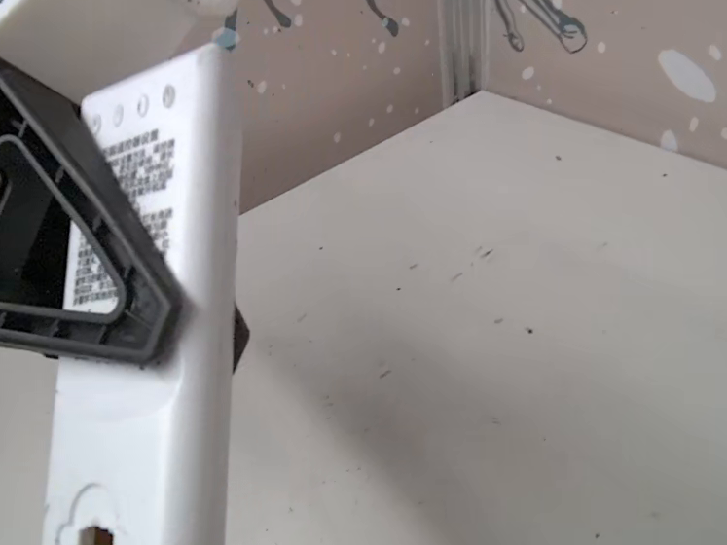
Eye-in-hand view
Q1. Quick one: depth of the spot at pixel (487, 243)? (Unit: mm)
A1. 581 millimetres.

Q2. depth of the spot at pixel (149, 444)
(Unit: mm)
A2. 135 millimetres.

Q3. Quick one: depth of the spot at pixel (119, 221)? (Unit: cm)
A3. 14.5 centimetres.

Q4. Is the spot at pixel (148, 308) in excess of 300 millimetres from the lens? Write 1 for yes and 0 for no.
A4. 0

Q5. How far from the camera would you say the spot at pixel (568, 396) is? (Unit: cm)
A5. 43.3 centimetres.

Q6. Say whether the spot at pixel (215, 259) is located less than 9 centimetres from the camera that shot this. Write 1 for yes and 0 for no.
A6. 0

